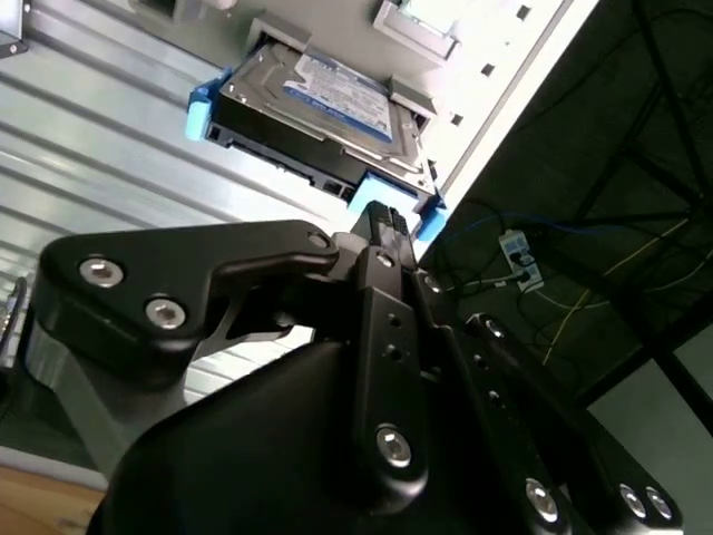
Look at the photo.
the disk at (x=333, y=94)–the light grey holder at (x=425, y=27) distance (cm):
9.3
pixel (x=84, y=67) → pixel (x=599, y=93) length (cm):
117.1
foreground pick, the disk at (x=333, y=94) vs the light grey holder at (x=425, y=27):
disk
